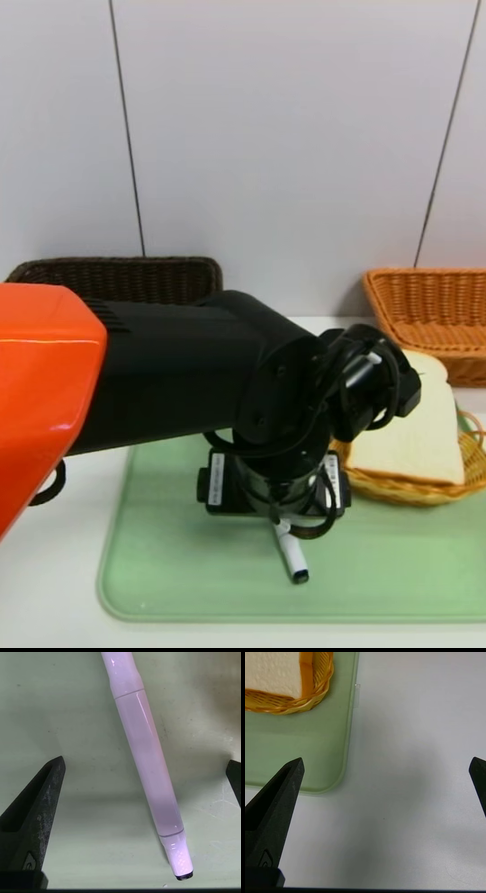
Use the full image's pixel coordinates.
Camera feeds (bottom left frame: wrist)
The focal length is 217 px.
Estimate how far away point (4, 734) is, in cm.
12.0
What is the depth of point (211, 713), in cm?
11.8
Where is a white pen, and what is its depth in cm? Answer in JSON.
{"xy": [149, 763], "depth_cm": 11.1}
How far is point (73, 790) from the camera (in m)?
0.132
